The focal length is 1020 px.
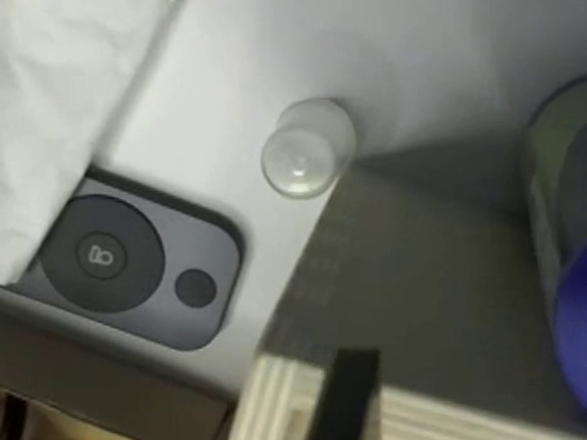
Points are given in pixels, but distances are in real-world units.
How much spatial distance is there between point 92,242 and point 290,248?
2.42 inches

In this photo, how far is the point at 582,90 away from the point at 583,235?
11.4 cm

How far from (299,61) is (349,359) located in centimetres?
18.1

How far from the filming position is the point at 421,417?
190mm

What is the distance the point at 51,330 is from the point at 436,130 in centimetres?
14.2

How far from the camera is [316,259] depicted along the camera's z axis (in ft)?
0.794

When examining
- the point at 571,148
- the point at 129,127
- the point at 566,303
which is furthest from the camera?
the point at 129,127

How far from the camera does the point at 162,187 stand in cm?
33.5

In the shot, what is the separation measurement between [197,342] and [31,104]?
0.293 feet

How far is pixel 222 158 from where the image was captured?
32.9 cm

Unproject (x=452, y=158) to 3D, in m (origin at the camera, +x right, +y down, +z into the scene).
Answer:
(0.050, -0.019, 0.318)

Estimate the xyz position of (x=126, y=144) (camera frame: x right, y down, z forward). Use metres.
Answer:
(-0.051, -0.023, 0.331)

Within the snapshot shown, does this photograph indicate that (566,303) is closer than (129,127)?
Yes

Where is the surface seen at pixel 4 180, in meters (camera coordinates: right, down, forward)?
(-0.085, -0.011, 0.323)

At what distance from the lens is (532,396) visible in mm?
201

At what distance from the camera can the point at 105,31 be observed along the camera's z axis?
312mm

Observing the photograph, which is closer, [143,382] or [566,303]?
[566,303]

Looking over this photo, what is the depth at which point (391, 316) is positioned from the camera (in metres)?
0.223

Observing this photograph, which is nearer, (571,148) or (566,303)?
(566,303)

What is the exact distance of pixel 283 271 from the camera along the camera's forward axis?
1.103 ft

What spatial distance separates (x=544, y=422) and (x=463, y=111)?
14.3 centimetres

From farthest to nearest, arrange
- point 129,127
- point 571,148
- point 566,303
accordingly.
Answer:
point 129,127 > point 571,148 > point 566,303

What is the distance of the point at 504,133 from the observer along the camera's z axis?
31.4 cm
